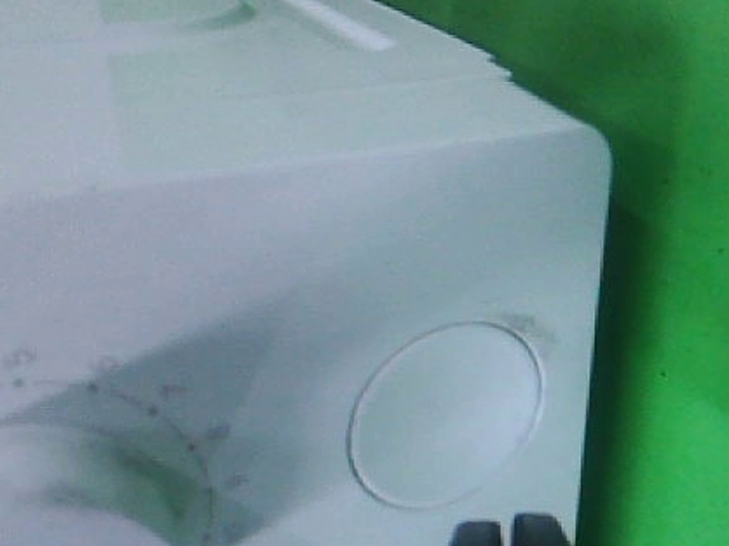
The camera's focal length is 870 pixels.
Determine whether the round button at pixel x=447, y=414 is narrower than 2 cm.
No.
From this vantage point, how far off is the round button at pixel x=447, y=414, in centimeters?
13.9 cm or so.
